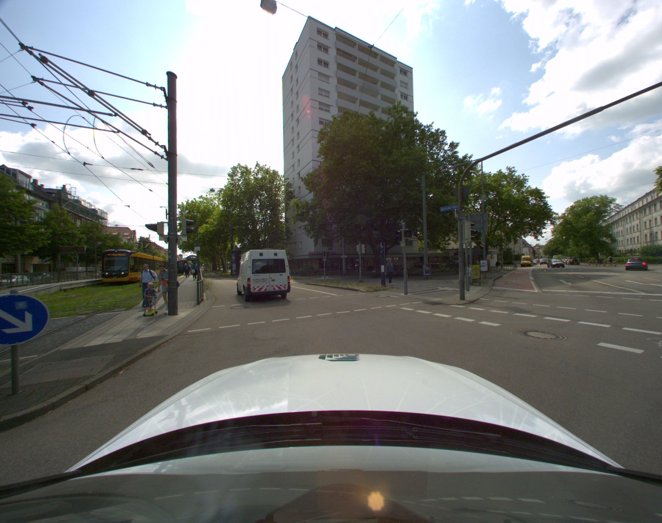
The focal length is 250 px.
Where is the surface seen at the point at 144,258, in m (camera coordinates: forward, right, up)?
(29.85, -23.02, 0.21)

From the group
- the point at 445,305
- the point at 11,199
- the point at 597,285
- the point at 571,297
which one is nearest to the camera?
the point at 445,305

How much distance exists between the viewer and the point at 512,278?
21459 millimetres

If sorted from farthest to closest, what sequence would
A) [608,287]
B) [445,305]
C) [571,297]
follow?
[608,287]
[571,297]
[445,305]

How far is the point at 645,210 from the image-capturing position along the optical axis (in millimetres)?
58981

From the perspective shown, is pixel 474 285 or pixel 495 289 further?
pixel 474 285

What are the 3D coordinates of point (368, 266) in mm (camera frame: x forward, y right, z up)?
(49591, 6543, -1318)

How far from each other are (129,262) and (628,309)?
33.6m

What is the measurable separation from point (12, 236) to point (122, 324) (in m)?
40.9

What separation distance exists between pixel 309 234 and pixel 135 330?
1289 inches

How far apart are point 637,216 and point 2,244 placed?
12138cm

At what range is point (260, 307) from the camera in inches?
387

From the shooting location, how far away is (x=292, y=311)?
8636 mm

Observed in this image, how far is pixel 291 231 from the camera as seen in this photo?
179ft

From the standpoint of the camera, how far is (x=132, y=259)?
25.2m

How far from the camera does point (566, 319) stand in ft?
21.1

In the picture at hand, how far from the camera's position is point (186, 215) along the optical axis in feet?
176

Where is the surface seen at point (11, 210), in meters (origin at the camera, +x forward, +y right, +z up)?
(27.95, -36.59, 5.51)

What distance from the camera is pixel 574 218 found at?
212 ft

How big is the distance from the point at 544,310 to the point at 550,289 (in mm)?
7706

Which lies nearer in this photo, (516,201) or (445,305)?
(445,305)

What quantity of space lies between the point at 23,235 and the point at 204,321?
40002 millimetres

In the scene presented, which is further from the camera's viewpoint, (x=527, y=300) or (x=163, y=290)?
(x=527, y=300)
